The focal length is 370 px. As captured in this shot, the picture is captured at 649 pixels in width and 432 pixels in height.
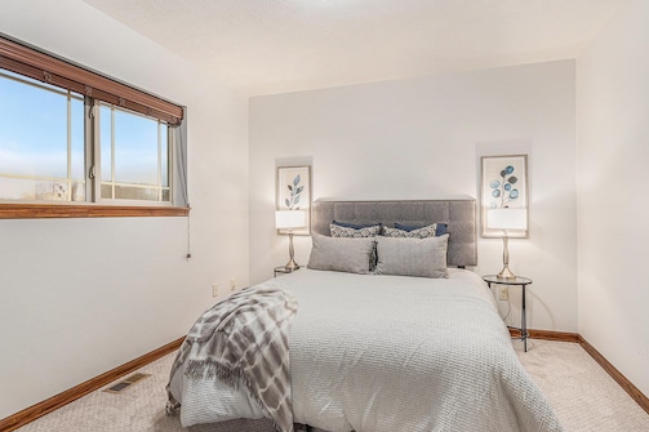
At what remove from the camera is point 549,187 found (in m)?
3.27

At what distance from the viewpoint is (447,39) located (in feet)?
9.50

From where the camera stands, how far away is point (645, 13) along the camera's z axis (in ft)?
6.93

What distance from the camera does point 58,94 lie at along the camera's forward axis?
2428 millimetres

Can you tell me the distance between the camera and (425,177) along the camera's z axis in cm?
360

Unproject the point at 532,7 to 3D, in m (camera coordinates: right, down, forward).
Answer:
(1.38, -1.38, 2.45)

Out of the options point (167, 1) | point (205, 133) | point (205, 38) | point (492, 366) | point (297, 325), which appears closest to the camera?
point (492, 366)

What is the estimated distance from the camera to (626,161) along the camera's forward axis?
92.4 inches

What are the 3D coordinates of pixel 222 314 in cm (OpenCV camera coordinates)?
(-54, 53, 193)

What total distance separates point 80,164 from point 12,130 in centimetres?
44

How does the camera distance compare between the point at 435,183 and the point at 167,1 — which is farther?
the point at 435,183

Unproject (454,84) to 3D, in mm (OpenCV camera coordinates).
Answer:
(1245, -1249, 3513)

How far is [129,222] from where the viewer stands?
2.73 metres

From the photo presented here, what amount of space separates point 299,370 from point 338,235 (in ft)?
6.21

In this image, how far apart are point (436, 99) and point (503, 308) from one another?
2.09m

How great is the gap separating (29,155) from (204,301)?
5.97 feet

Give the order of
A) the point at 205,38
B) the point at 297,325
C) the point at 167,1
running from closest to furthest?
the point at 297,325
the point at 167,1
the point at 205,38

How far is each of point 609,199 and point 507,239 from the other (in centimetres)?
88

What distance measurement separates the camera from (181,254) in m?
3.21

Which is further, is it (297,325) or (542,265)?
(542,265)

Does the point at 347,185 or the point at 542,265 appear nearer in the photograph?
the point at 542,265

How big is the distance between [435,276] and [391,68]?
1.98m

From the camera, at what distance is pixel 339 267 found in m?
3.09
